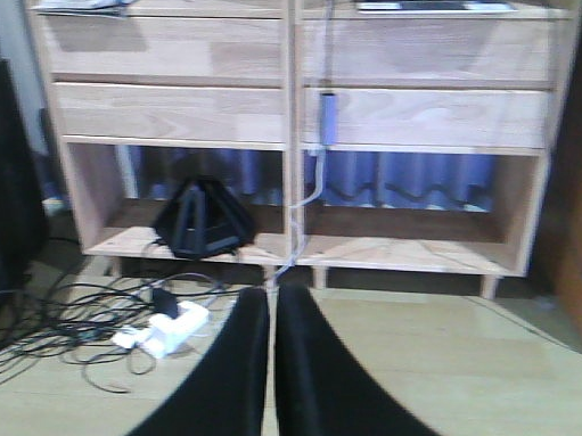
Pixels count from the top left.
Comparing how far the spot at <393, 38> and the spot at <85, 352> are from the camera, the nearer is the spot at <393, 38>.
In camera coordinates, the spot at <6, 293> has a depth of 4.9 ft.
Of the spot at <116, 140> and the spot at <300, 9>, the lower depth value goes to the spot at <300, 9>.
